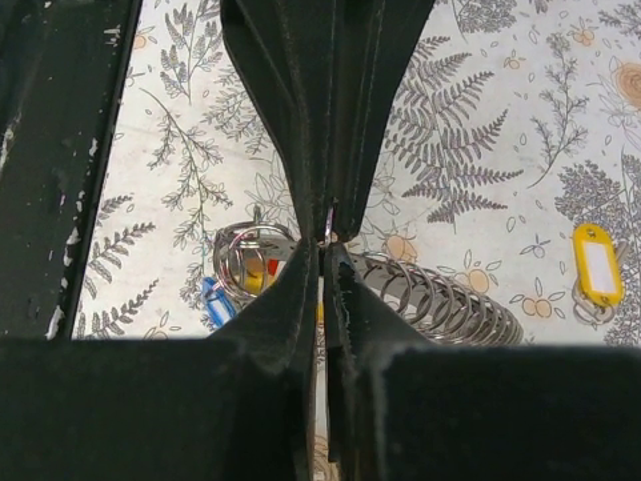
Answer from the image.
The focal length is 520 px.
If the blue-tagged key at pixel [217, 311] is tapped gently on its right side as the camera sees it, so it shifts a bit, are the yellow-tagged key at pixel [600, 276] and the blue-tagged key at pixel [217, 311] closer together or further apart afterwards?
1: further apart
2: closer together
Answer: 1
Which direction, right or left in the image, do you nudge the yellow-tagged key at pixel [600, 276] to move it farther from the blue-tagged key at pixel [217, 311]?
1: left
2: right
Answer: 2
